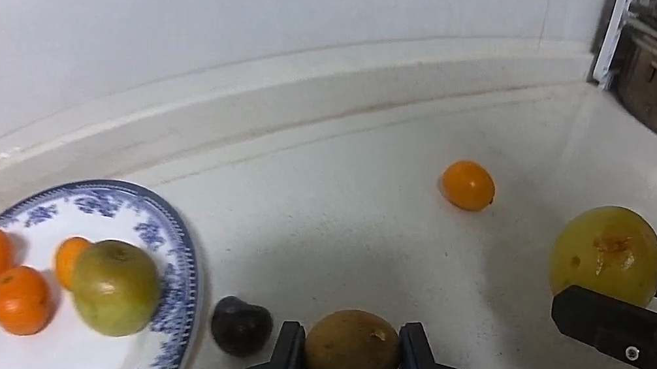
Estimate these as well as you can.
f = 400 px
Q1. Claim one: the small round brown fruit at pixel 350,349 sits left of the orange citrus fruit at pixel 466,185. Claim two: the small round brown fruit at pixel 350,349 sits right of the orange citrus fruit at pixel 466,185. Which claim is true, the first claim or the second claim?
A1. The first claim.

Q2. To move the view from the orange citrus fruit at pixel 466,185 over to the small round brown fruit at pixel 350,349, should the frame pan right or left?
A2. Left.

